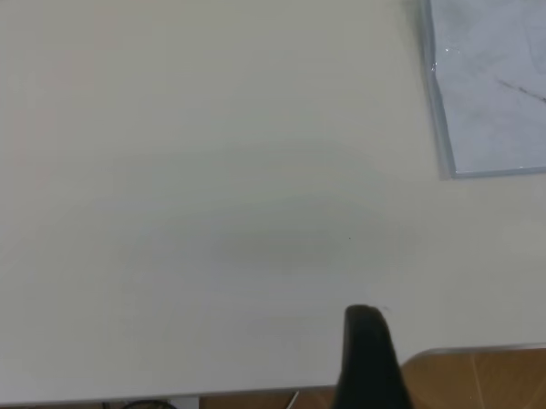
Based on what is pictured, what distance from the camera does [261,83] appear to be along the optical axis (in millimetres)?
570

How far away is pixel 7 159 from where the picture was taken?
53.3 centimetres

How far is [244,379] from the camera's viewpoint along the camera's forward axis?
43.4 cm

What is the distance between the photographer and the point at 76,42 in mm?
596

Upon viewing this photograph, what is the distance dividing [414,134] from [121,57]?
308 millimetres

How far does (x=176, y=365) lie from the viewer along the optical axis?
1.444 feet

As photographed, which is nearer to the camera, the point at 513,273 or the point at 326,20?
the point at 513,273

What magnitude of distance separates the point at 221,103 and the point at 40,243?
215 mm

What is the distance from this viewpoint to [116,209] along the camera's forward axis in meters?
0.507

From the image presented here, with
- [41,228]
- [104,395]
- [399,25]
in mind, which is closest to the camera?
[104,395]

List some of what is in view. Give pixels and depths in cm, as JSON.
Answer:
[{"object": "bag", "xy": [497, 92], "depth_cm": 56.2}, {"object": "wooden floor", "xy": [497, 388], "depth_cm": 127.5}]

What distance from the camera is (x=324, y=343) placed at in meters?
0.448

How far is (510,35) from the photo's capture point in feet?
1.944

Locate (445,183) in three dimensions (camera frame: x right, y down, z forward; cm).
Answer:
(15.9, -1.9, 51.8)

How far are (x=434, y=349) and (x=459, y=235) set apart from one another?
108 mm

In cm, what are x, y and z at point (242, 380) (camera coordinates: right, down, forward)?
(-2.4, 13.7, 43.3)

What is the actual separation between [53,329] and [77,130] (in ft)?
0.641
